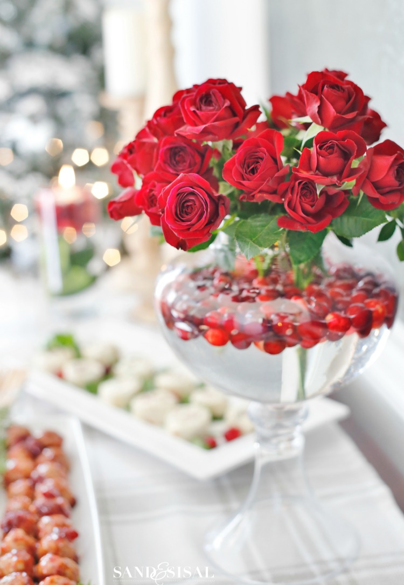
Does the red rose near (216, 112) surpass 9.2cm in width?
no
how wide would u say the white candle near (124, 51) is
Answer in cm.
6.2
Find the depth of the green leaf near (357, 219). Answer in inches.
27.2
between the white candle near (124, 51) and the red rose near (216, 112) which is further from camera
white candle
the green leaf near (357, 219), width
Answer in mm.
26
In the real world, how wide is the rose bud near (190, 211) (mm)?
51
